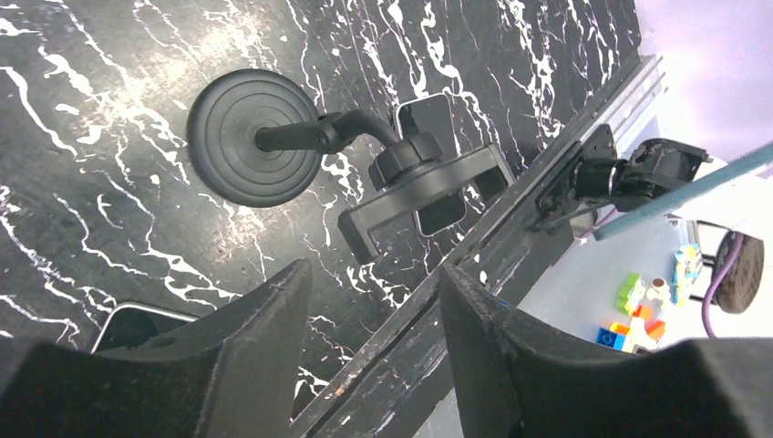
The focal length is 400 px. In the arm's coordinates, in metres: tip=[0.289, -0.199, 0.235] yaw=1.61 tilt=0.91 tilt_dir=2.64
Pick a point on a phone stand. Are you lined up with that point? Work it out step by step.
Phone stand: at (262, 136)
Going straight down, the gripper lands at: (354, 262)
Gap right in the image ≈ 0.017 m (measured in the arm's xy plane; from this camera angle, the point appears left of the landing spot)
Gap up in the image ≈ 0.062 m
Image right, in the arm's axes = (cos(yaw), sin(yaw)) = (cos(1.61), sin(1.61)) = (-0.039, 0.999)
Image up, in the arm's axes = (-sin(yaw), cos(yaw)) = (-0.999, -0.039)
Move = gap right × image right + gap up × image up = 0.017 × (-0.039, 0.999) + 0.062 × (-0.999, -0.039) = (-0.063, 0.015) m
New position = tip + move = (0.289, -0.199) + (-0.063, 0.015) = (0.226, -0.184) m
Length of the move = √((-0.063)² + 0.015²) = 0.065 m
Lined up (within 0.02 m)? 0.065 ≥ 0.02, so no
